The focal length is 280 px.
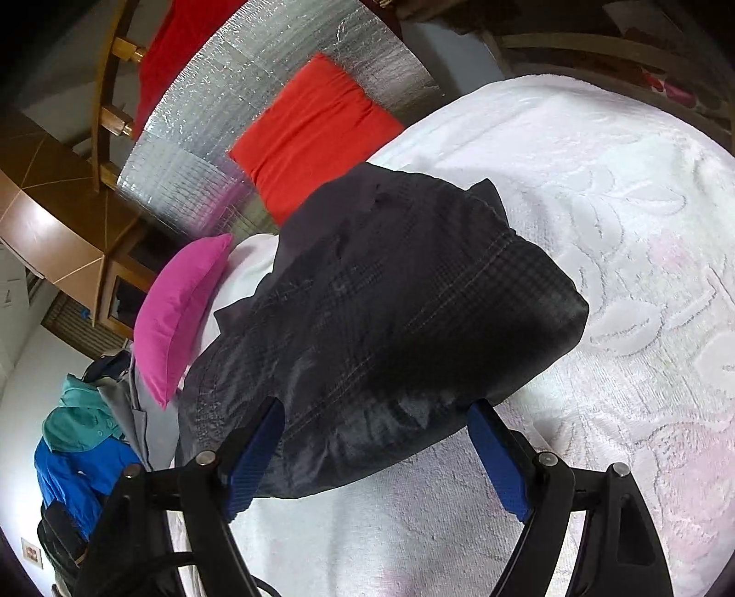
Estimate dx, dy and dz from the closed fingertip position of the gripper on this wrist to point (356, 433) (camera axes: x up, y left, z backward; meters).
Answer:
(-0.019, 0.009, -0.005)

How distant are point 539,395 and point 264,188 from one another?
29.84 inches

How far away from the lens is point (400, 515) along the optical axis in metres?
0.152

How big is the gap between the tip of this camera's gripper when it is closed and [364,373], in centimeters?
1.8

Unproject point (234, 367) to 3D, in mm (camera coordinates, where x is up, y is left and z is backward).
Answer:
(-38, 118, -220)

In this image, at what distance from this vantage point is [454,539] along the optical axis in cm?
12.2

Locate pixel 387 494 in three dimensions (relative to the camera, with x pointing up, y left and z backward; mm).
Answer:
(-116, -11, -165)

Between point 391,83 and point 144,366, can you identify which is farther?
point 391,83

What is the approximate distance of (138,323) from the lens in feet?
1.740

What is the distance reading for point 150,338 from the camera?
18.33 inches

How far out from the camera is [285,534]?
0.650 feet

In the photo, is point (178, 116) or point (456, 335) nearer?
point (456, 335)

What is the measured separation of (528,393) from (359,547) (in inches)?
6.12

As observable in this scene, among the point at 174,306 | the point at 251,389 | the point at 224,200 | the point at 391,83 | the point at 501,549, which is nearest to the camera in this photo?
the point at 501,549

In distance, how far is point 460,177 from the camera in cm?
27.0

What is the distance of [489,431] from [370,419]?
0.193ft

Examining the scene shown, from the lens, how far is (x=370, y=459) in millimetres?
134

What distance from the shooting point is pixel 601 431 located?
10.3cm

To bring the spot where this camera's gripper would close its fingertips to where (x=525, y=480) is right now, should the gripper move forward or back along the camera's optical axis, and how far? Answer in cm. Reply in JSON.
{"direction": "back", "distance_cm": 6.6}

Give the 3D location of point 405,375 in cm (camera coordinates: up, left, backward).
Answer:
(-2.4, -1.6, -12.8)

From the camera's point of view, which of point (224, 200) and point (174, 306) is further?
point (224, 200)

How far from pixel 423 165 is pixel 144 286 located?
97.2 cm

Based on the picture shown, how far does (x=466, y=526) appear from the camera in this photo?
0.123 metres

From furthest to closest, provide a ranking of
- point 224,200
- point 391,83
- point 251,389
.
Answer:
point 224,200 → point 391,83 → point 251,389

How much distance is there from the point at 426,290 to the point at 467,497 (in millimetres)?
119

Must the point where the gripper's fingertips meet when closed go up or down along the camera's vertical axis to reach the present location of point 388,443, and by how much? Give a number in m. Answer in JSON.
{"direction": "down", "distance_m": 0.021}

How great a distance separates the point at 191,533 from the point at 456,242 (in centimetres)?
16.0
